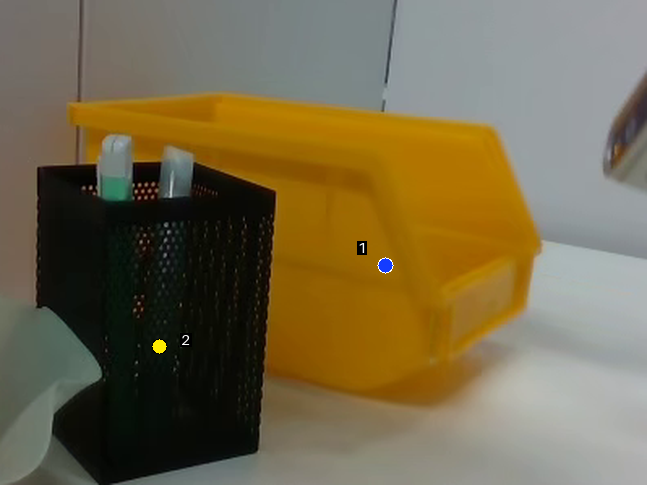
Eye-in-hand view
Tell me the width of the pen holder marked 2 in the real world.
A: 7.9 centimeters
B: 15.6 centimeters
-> A
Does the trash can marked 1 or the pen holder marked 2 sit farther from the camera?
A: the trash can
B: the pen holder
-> A
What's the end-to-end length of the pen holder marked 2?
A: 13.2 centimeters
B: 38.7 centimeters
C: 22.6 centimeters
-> A
